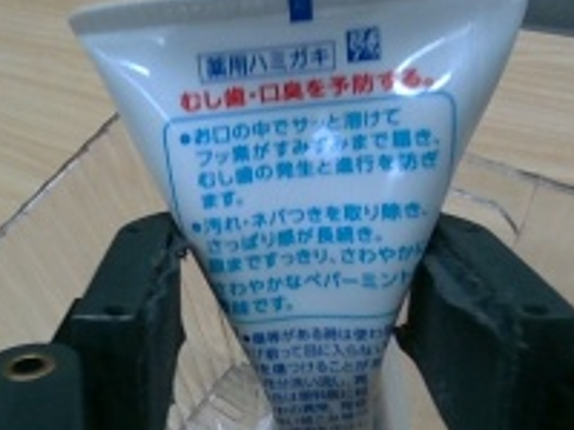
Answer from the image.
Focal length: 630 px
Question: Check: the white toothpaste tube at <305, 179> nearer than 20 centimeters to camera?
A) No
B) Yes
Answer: B) Yes

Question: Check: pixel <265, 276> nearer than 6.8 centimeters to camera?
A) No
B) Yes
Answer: A) No

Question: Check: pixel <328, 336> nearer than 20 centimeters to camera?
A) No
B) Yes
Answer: B) Yes

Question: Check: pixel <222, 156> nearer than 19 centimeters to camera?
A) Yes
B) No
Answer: A) Yes

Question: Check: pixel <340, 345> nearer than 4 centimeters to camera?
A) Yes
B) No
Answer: B) No

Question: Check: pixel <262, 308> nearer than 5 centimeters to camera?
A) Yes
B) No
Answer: B) No

